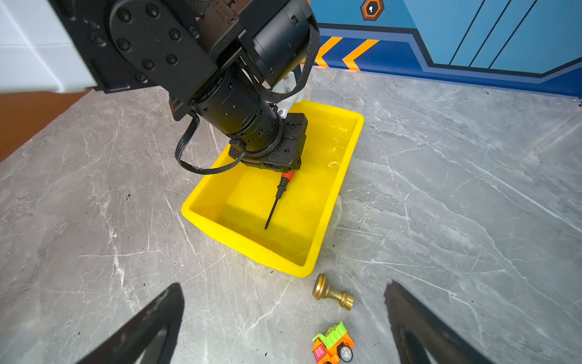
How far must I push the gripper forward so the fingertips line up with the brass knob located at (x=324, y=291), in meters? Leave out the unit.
0.092
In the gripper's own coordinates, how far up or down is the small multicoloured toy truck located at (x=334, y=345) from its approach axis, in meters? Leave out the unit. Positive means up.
-0.153
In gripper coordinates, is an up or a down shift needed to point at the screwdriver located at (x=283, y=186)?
down
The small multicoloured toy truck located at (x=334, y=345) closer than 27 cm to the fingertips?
yes
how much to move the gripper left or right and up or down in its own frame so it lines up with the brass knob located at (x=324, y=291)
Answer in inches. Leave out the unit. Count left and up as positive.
[-1.9, -5.1]
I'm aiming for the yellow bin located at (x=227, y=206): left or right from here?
left
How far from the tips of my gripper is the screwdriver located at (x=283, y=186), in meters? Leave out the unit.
0.240
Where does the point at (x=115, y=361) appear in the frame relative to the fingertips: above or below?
below
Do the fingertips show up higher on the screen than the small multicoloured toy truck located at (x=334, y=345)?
yes
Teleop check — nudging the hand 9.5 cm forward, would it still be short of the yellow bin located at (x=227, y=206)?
yes
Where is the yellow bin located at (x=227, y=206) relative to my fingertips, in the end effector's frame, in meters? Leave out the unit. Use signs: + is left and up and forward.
[0.091, -0.106, 0.219]
